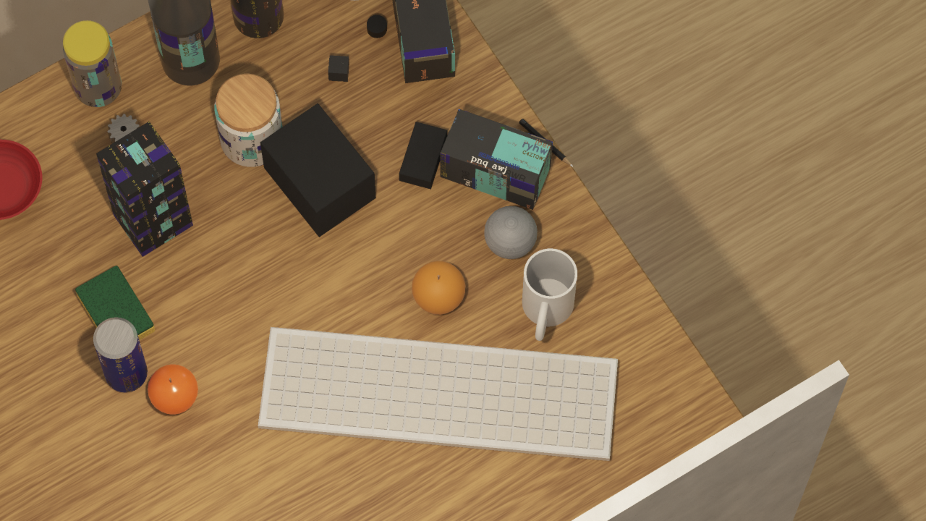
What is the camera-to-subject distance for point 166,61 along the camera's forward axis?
3.744 meters

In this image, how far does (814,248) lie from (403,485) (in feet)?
3.392

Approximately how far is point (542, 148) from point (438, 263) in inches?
7.71

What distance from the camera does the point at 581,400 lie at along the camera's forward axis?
11.875 ft

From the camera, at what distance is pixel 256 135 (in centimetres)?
365.6

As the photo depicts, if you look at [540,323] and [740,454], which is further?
[540,323]

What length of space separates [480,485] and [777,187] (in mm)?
1017

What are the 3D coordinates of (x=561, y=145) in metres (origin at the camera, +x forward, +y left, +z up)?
(4.446, -0.150, 0.174)

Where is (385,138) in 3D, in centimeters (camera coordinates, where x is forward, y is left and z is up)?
(376.5, 10.0, 15.6)

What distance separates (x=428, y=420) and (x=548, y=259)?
24.8 centimetres

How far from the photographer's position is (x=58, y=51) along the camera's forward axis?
4.414 m

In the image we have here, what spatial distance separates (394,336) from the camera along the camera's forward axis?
3667 mm

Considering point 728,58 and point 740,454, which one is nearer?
point 740,454

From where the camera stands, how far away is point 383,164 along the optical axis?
3.752 metres

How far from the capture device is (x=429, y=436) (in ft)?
11.827

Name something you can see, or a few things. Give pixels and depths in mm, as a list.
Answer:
- keyboard (438, 394): 3625 mm
- cap (377, 26): 3806 mm

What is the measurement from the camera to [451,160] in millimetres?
3681
